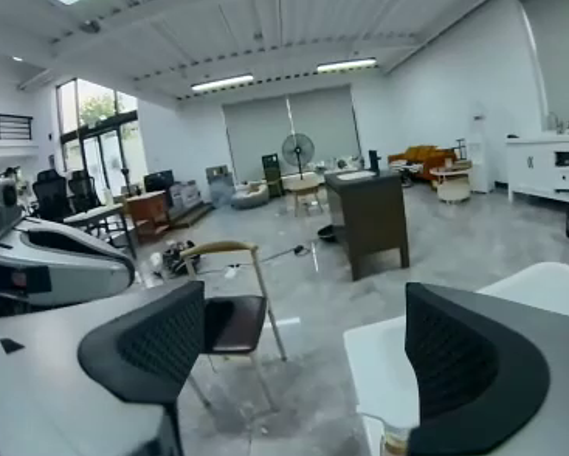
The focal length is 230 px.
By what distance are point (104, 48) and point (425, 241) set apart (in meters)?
4.483

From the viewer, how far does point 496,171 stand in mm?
2557

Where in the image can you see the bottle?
(393, 455)

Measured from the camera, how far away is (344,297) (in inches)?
65.84

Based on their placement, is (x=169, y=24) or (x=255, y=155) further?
(x=255, y=155)

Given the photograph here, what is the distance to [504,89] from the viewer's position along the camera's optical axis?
6.309 ft

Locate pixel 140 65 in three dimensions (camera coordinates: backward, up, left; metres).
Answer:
(-2.902, 2.425, 2.425)

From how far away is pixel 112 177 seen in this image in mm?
5992

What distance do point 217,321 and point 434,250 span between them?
1811mm

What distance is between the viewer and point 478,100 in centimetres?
243.2

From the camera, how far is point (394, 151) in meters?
4.958

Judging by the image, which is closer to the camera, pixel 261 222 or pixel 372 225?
pixel 372 225

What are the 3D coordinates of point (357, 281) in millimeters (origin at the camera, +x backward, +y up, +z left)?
(-1807, -431, -555)

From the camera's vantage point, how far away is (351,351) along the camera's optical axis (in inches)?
23.06

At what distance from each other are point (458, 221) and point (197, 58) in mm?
4410

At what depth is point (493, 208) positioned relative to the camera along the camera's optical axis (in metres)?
2.150

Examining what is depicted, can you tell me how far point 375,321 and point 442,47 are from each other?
4311 mm
